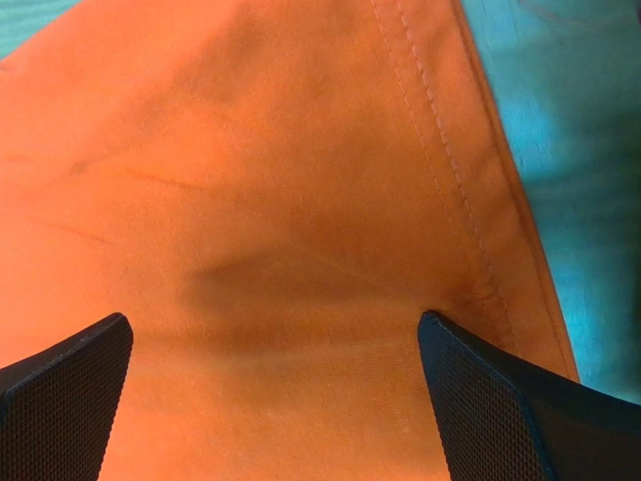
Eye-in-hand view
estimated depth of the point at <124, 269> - 17.1 centimetres.
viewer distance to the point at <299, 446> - 17.5 centimetres.
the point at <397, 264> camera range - 15.0 centimetres.
